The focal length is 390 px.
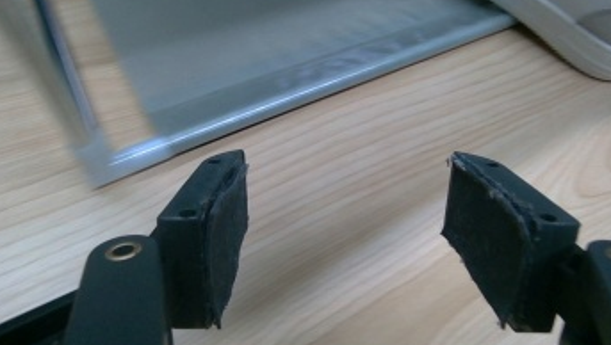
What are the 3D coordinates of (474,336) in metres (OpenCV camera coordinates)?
(0.064, 0.062, 0.147)

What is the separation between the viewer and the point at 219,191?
8.3cm

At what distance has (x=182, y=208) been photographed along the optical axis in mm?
74

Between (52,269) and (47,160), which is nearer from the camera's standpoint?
(52,269)

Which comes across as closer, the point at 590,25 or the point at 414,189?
the point at 414,189

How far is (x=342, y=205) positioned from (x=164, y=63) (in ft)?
0.424

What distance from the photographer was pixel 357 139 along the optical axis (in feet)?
0.645

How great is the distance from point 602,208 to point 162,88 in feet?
0.755

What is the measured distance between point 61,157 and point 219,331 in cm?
11.0

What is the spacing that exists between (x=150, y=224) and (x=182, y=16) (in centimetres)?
14.4

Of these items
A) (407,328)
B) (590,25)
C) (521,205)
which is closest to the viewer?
(521,205)

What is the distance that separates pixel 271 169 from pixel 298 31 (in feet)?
0.356

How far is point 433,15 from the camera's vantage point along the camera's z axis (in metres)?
0.267

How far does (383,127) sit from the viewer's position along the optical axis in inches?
7.99

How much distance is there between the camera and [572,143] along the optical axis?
209 millimetres

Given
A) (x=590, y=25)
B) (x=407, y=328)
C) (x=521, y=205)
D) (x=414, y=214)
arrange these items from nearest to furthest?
(x=521, y=205), (x=407, y=328), (x=414, y=214), (x=590, y=25)

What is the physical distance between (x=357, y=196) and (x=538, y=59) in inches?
6.83

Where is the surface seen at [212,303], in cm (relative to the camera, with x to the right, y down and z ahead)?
(-1.8, 2.5, 7.6)

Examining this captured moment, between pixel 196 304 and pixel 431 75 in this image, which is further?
pixel 431 75

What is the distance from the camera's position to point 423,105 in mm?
215

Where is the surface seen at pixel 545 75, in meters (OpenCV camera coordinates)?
(0.154, -0.062, 0.242)

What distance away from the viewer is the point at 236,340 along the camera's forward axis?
139 mm

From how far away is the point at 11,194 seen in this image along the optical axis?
6.48 inches
